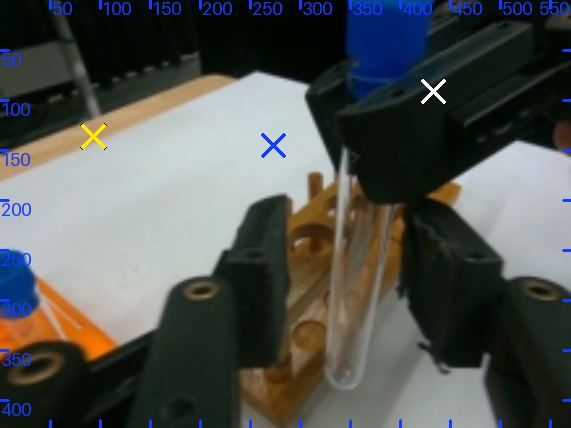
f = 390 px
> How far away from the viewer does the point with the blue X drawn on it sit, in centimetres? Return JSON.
{"result_cm": 41.8}
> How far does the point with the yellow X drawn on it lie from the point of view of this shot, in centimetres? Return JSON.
{"result_cm": 48.4}
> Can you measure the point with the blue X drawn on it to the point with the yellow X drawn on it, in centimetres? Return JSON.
{"result_cm": 23.0}
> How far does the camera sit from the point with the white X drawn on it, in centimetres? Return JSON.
{"result_cm": 7.1}
